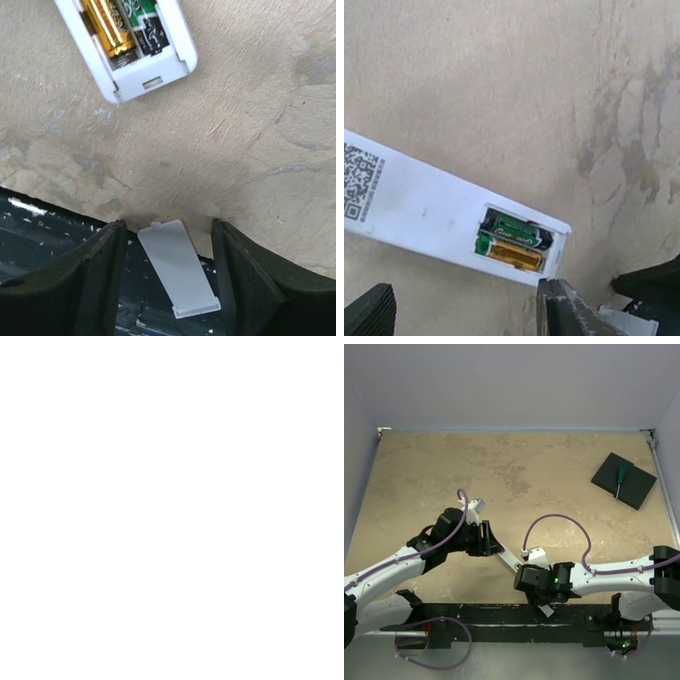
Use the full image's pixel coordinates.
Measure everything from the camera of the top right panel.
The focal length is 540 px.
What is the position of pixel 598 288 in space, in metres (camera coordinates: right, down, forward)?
(0.053, 0.075, 0.329)

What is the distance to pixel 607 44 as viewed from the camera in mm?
320

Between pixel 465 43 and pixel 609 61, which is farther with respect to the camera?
pixel 609 61

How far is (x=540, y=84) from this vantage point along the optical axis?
0.29 meters

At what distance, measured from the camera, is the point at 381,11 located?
223mm

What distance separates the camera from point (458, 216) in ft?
0.75

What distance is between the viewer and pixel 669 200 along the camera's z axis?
1.231ft

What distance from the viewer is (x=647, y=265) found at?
0.36 metres

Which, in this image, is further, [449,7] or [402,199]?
[449,7]

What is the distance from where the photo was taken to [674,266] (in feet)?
0.97

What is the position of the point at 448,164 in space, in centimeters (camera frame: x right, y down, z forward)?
(-2.9, -0.1, 25.0)

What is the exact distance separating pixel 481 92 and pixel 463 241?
0.07 metres

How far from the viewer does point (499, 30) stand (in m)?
0.27

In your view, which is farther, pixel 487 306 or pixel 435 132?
pixel 487 306

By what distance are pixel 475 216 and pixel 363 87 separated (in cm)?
7.1

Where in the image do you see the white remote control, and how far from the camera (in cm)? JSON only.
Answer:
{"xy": [393, 194], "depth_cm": 20.7}

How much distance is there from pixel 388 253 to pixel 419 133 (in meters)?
0.05

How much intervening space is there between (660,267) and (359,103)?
189 mm
